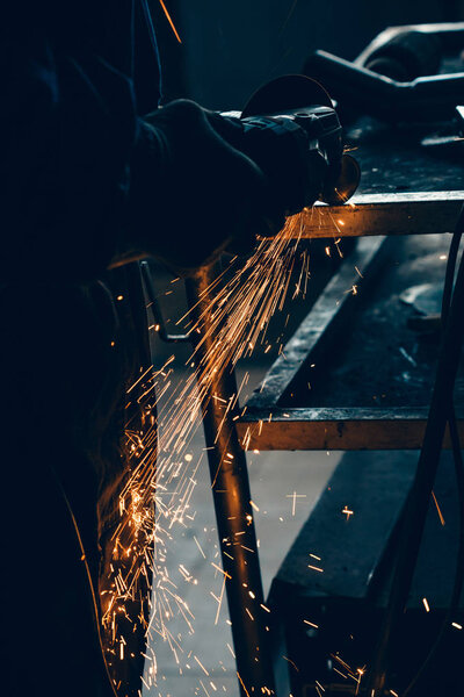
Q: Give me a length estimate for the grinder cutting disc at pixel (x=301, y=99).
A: 13.4 cm
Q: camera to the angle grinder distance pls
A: 101.6 cm
